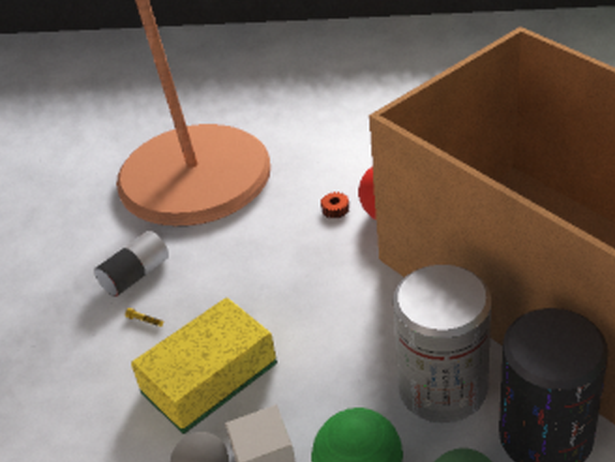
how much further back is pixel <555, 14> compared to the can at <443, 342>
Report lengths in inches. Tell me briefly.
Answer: Around 20.7 in deeper.
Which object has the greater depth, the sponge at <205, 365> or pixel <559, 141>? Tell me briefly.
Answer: That would be pixel <559, 141>.
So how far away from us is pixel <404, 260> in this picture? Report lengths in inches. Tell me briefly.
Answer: The camera is 32.6 in from pixel <404, 260>.
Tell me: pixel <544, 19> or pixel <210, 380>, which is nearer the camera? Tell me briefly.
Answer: Should be pixel <210, 380>.
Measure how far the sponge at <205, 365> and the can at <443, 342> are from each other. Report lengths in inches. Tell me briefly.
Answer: Roughly 8.0 in.
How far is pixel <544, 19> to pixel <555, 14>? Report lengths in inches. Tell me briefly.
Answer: Somewhere around 0.9 in.
